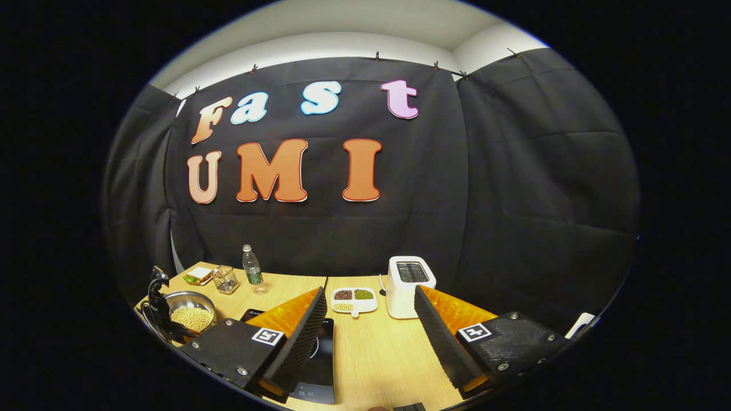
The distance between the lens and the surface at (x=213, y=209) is 27.2 inches.
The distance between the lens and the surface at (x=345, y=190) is 30.1 inches.
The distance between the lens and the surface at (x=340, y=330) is 15.8 inches.
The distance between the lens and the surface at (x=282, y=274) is 28.5 inches.
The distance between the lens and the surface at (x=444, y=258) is 33.6 inches.
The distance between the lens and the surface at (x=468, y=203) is 32.7 inches.
